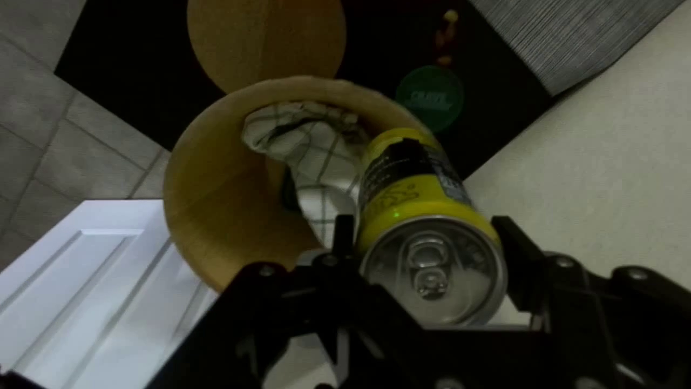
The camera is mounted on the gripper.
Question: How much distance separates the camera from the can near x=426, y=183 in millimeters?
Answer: 159 mm.

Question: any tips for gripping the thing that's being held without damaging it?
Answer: hold it firmly enough that it doesn't slip, but don't squeeze hard since the thin metal sides can dent.

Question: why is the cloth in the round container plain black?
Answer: it's not plain black, it's a whitish cloth with dark grid lines.

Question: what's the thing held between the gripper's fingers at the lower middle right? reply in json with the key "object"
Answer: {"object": "drink can"}

